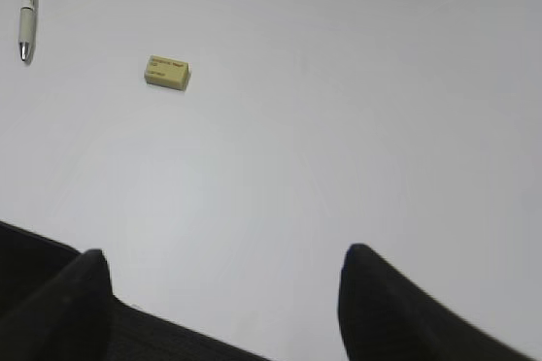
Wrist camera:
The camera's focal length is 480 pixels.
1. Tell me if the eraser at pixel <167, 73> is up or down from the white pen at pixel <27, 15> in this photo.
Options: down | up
down
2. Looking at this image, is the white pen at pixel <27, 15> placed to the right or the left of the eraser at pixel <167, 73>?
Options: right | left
left
